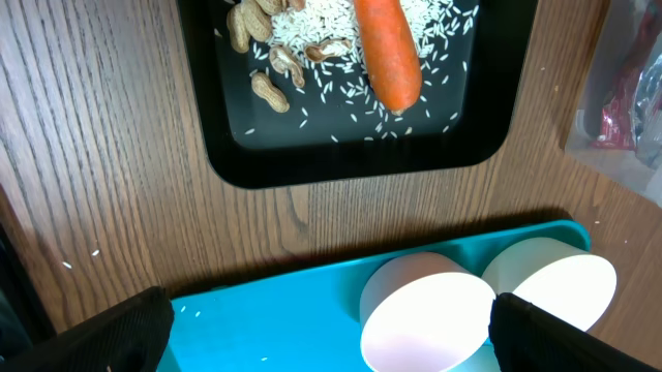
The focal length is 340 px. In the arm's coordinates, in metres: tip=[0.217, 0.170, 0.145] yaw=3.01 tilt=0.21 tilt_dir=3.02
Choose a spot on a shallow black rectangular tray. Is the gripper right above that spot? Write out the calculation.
Shallow black rectangular tray: pixel (291, 155)
Where the gripper would land: (284, 141)
Error right in the image ≈ 0.003 m
Error up in the image ≈ -0.010 m
Image right, in the arm's axes = (cos(yaw), sin(yaw)) = (cos(3.01), sin(3.01)) = (-0.991, 0.131)
Image up, in the arm's axes = (-sin(yaw), cos(yaw)) = (-0.131, -0.991)
Move = error right · image right + error up · image up = 0.003 · (-0.991, 0.131) + (-0.010) · (-0.131, -0.991) = (-0.002, 0.010) m
Goal = tip + move = (0.217, 0.170) + (-0.002, 0.010) = (0.215, 0.180) m
Length of the move = √((-0.002)² + 0.010²) = 0.010 m
Lined up (within 0.02 m)? 0.010 < 0.02, so yes
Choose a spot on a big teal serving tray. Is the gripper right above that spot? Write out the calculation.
Big teal serving tray: pixel (274, 323)
Where the gripper would land: (284, 141)
Error right in the image ≈ -0.019 m
Error up in the image ≈ -0.171 m
Image right, in the arm's axes = (cos(yaw), sin(yaw)) = (cos(3.01), sin(3.01)) = (-0.991, 0.131)
Image up, in the arm's axes = (-sin(yaw), cos(yaw)) = (-0.131, -0.991)
Move = error right · image right + error up · image up = -0.019 · (-0.991, 0.131) + (-0.171) · (-0.131, -0.991) = (0.041, 0.167) m
Goal = tip + move = (0.217, 0.170) + (0.041, 0.167) = (0.258, 0.337) m
Length of the move = √(0.041² + 0.167²) = 0.172 m
Lined up (within 0.02 m)? 0.172 ≥ 0.02, so no
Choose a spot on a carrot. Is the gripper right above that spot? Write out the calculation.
Carrot: pixel (389, 47)
Where the gripper would land: (284, 141)
Error right in the image ≈ 0.059 m
Error up in the image ≈ 0.060 m
Image right, in the arm's axes = (cos(yaw), sin(yaw)) = (cos(3.01), sin(3.01)) = (-0.991, 0.131)
Image up, in the arm's axes = (-sin(yaw), cos(yaw)) = (-0.131, -0.991)
Move = error right · image right + error up · image up = 0.059 · (-0.991, 0.131) + 0.060 · (-0.131, -0.991) = (-0.066, -0.052) m
Goal = tip + move = (0.217, 0.170) + (-0.066, -0.052) = (0.151, 0.118) m
Length of the move = √((-0.066)² + (-0.052)²) = 0.084 m
Lined up (within 0.02 m)? 0.084 ≥ 0.02, so no
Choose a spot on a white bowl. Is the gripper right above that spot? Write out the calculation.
White bowl: pixel (562, 278)
Where the gripper would land: (284, 141)
Error right in the image ≈ 0.223 m
Error up in the image ≈ -0.120 m
Image right, in the arm's axes = (cos(yaw), sin(yaw)) = (cos(3.01), sin(3.01)) = (-0.991, 0.131)
Image up, in the arm's axes = (-sin(yaw), cos(yaw)) = (-0.131, -0.991)
Move = error right · image right + error up · image up = 0.223 · (-0.991, 0.131) + (-0.120) · (-0.131, -0.991) = (-0.205, 0.148) m
Goal = tip + move = (0.217, 0.170) + (-0.205, 0.148) = (0.012, 0.318) m
Length of the move = √((-0.205)² + 0.148²) = 0.253 m
Lined up (within 0.02 m)? 0.253 ≥ 0.02, so no
